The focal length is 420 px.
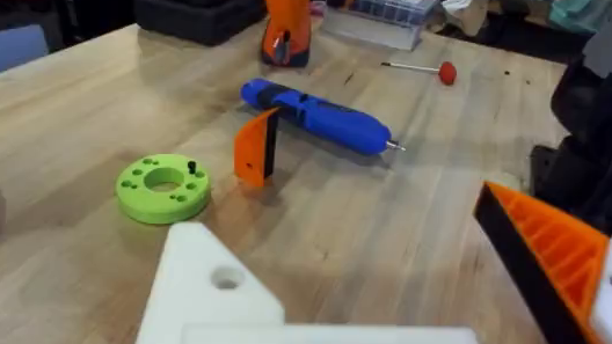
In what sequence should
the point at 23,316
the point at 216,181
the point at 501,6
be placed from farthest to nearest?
the point at 501,6 → the point at 216,181 → the point at 23,316

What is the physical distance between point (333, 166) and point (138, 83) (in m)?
0.313

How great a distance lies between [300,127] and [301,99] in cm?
3.9

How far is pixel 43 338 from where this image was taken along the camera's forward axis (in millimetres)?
282

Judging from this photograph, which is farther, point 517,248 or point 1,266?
point 1,266

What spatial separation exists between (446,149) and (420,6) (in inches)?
13.89

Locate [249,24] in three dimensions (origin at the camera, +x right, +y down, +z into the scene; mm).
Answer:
(-110, -286, 820)

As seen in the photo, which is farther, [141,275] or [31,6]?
[31,6]

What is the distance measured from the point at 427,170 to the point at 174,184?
290 mm

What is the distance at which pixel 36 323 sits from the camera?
0.289 meters

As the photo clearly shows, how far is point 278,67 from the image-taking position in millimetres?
694

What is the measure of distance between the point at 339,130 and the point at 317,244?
0.166m

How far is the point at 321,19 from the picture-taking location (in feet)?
3.048

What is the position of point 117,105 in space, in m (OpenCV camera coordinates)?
(-0.246, -0.086, 0.539)

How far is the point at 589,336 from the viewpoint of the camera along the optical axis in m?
0.137

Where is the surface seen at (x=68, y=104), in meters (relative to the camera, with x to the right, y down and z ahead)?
(-0.304, -0.086, 0.525)

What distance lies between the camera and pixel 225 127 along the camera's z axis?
1.732 ft

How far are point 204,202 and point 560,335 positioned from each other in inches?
12.00

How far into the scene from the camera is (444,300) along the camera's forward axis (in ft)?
1.174

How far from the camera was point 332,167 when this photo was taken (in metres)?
0.490

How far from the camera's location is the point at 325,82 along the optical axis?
67.0 centimetres

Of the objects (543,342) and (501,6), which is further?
(501,6)

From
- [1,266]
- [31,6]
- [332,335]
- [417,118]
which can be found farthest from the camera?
[31,6]
